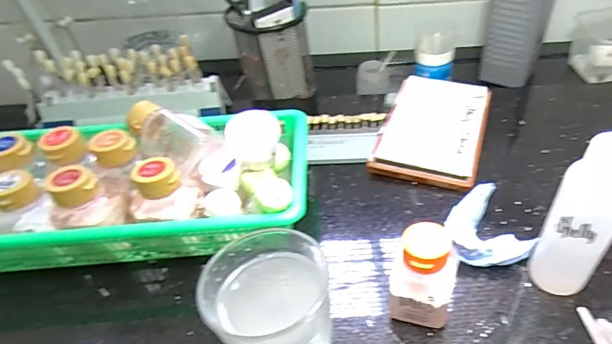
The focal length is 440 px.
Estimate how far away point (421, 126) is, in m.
0.431
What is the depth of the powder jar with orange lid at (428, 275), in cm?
28.4
